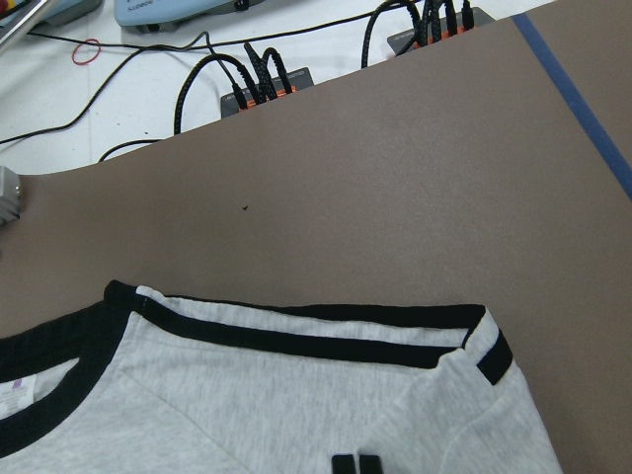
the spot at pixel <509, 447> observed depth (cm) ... 18.9
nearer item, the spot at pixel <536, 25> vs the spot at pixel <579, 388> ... spot at pixel <579, 388>
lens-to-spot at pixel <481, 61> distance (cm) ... 31.0
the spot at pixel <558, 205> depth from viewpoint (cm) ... 25.7
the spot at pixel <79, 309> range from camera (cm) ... 28.9
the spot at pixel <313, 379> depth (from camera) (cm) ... 24.0
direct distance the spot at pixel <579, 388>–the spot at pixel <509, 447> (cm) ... 5.4
